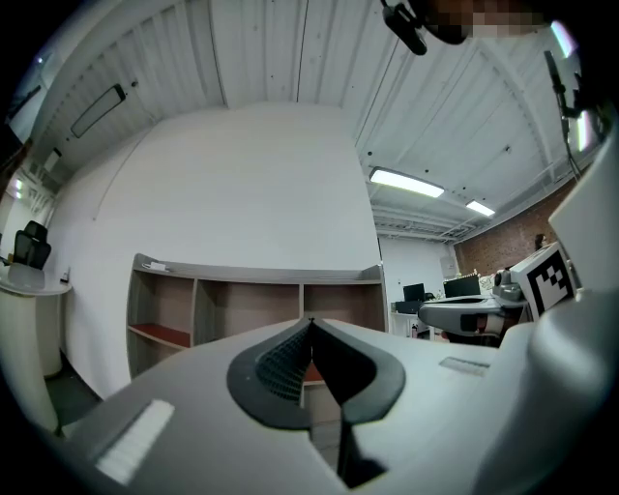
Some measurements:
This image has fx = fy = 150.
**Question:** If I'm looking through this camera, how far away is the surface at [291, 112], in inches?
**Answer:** Around 36.7 in.

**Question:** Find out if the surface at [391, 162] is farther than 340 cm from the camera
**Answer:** no

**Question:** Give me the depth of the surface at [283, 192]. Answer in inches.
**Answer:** 24.8 in.

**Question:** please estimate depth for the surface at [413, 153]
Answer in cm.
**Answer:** It's roughly 150.1 cm from the lens.

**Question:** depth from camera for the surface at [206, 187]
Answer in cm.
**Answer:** I'd say 60.3 cm.

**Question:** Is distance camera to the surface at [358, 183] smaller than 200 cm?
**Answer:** yes

